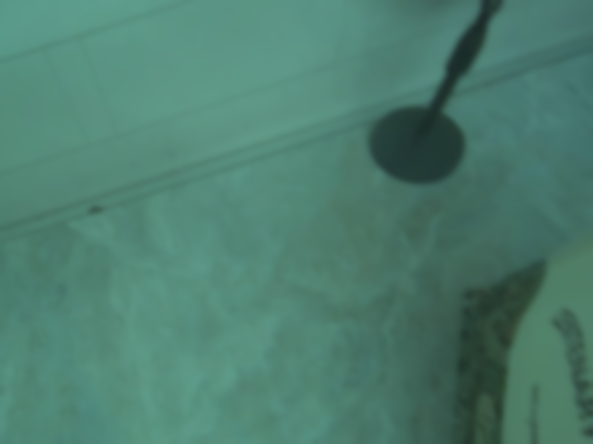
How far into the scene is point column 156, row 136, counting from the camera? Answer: 464mm
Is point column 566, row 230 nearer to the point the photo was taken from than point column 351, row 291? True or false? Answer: false
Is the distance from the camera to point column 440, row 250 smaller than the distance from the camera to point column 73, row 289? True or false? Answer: false
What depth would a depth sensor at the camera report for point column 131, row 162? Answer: 472mm
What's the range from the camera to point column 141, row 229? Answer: 449mm
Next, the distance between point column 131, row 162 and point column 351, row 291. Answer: 321mm
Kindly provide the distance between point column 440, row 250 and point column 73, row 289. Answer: 441mm
